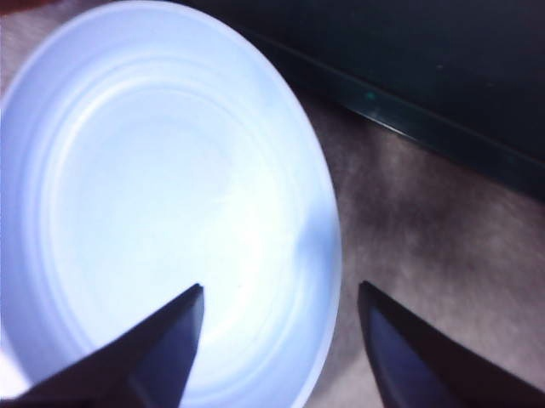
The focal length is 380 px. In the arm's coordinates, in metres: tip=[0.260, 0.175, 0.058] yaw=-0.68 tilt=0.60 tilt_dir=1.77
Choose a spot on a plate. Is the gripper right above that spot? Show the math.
Plate: pixel (162, 195)
Where the gripper would land: (311, 281)
Gap right in the picture ≈ -0.076 m
Gap up in the picture ≈ 0.032 m
Picture right, in the arm's axes = (cos(yaw), sin(yaw)) = (cos(-0.68), sin(-0.68)) = (0.778, -0.629)
Picture up, in the arm's axes = (-sin(yaw), cos(yaw)) = (0.629, 0.778)
Move = gap right * picture right + gap up * picture up = -0.076 * (0.778, -0.629) + 0.032 * (0.629, 0.778) = (-0.039, 0.073) m
Goal = tip + move = (0.260, 0.175) + (-0.039, 0.073) = (0.221, 0.248) m
Distance to move = sqrt((-0.039)^2 + 0.073^2) = 0.083 m
Lined up (within 0.02 m)? 0.083 >= 0.02, so no
